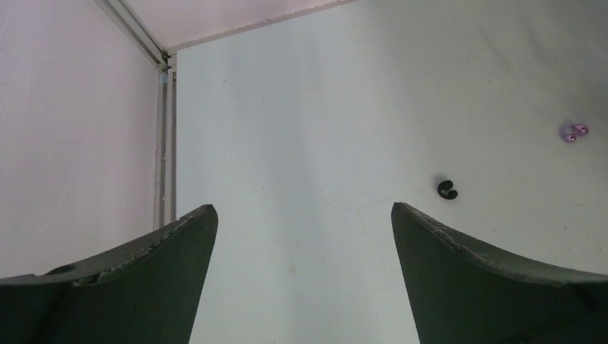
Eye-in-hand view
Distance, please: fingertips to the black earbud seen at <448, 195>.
~32.9 cm.
